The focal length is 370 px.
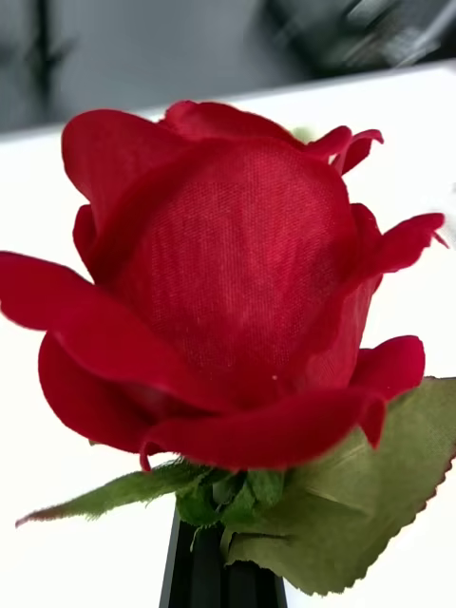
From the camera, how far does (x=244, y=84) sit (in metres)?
1.800

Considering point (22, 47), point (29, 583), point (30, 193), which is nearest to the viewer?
point (29, 583)

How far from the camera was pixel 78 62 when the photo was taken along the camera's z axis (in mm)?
1452

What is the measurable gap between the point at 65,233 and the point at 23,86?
51.61 inches

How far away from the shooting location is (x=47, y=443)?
0.951 ft

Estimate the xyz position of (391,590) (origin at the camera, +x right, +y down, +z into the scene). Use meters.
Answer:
(0.158, 0.274, 0.352)

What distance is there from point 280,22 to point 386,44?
0.635 m

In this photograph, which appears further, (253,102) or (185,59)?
(185,59)

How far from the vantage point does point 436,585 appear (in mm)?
371

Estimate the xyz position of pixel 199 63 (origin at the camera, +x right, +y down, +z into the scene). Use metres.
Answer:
(-0.122, -1.133, 1.731)

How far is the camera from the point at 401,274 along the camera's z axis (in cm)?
53.2

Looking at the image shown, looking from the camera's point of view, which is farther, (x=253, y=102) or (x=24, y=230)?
(x=253, y=102)

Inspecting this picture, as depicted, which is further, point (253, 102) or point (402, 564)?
point (253, 102)

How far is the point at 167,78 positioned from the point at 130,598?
1.811m

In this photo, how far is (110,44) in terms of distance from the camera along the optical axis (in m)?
1.554

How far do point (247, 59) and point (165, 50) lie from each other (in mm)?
445

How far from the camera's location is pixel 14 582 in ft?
0.827

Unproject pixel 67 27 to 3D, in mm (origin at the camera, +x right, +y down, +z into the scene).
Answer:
(-641, -1127, 1495)

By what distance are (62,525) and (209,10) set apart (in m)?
2.352

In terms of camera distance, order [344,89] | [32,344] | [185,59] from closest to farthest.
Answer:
[32,344]
[344,89]
[185,59]

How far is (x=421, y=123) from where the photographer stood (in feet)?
2.389

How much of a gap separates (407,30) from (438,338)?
255.8 centimetres

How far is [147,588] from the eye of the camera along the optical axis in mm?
279
